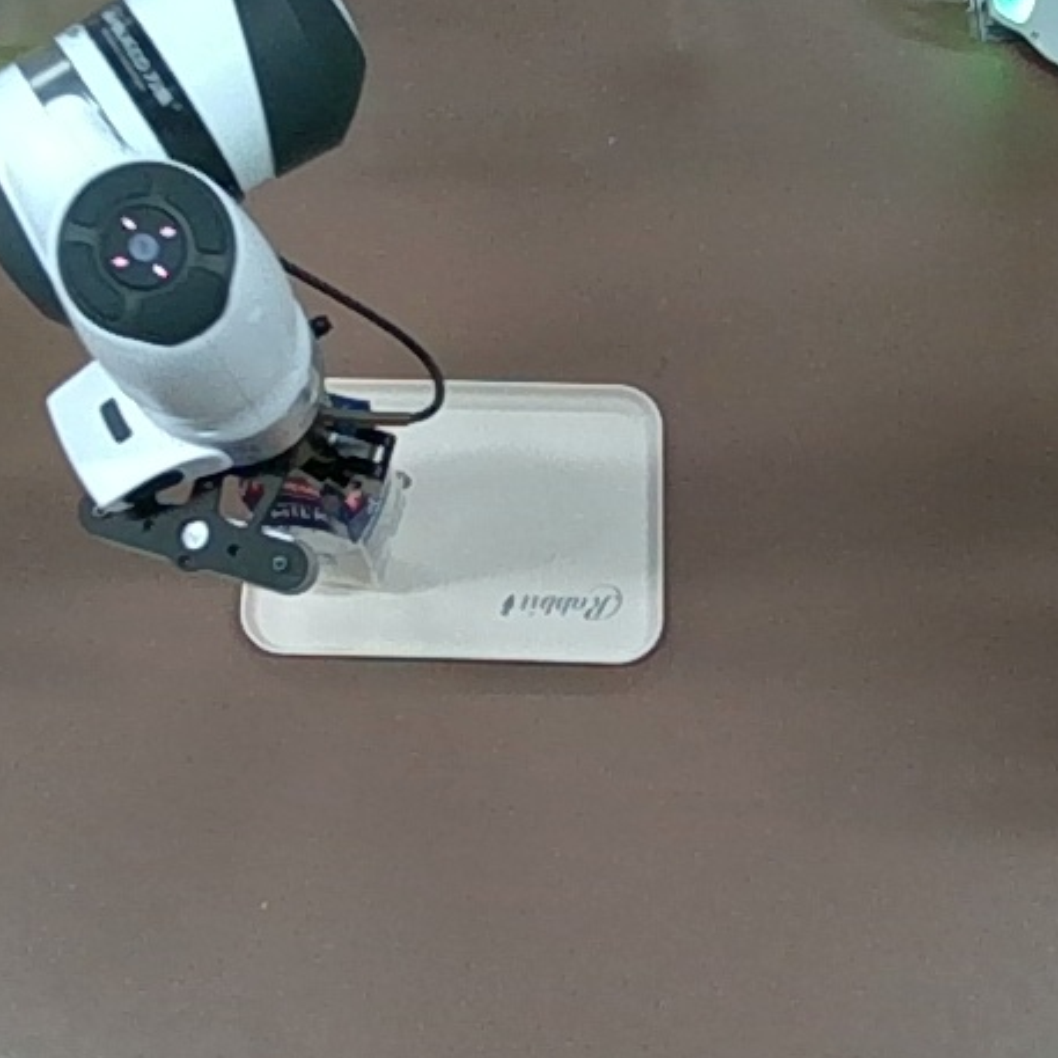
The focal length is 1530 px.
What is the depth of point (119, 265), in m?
0.57
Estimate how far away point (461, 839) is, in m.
1.06
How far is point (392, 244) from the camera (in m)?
1.23
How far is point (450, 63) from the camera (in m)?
1.27
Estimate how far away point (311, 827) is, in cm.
106.3
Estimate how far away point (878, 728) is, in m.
1.07
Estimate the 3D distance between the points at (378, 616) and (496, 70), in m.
0.49
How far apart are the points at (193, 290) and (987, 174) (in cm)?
86.9
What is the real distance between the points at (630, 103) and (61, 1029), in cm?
83.6
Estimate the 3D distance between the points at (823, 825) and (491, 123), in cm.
61.6
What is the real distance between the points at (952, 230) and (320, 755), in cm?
65.1
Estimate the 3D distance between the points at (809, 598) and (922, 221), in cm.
34.0
